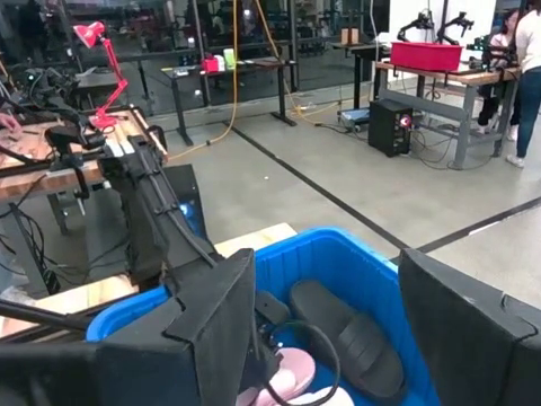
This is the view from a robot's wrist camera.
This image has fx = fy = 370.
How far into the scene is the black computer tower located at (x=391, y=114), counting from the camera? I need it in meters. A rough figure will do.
3.62m or so.
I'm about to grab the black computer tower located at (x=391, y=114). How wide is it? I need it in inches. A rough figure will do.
Close to 18in.
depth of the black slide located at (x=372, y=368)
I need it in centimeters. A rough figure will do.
58cm from the camera.
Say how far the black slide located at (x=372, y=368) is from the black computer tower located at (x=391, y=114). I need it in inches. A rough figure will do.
About 131in.
